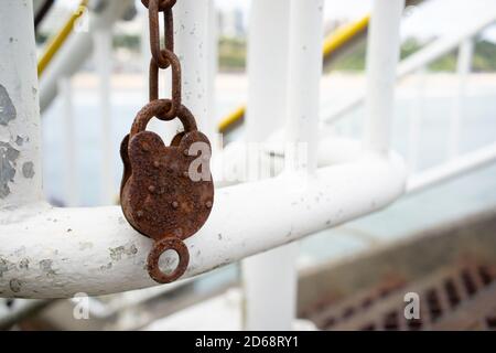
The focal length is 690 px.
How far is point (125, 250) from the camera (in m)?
0.91
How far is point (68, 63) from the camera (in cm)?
196.6
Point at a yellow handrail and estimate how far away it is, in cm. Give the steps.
Position in the image: (326, 51)
Edges: (218, 129), (369, 15)
Size in pixels = √((369 − 218)² + (129 − 15)²) = 189 px
Actual size ≈ 46.5 cm
Depth = focal length × actual size ÷ size in pixels = 690 × 46.5 ÷ 189 = 169.8 cm
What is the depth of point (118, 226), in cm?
91.6
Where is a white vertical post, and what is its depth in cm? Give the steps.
Position in the image: (105, 110)
Edges: (103, 27), (107, 203)
Size in pixels = √((107 − 103)² + (203 − 27)²) = 176 px
Actual size ≈ 48.4 cm
Depth = focal length × actual size ÷ size in pixels = 690 × 48.4 ÷ 176 = 189.8 cm
